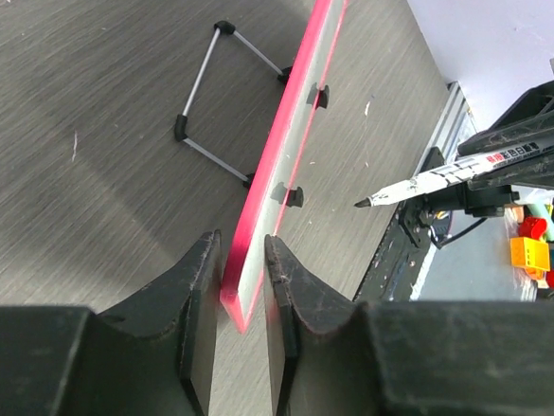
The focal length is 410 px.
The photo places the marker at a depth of 7.5 inches.
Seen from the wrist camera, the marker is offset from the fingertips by 4.2 inches to the right.
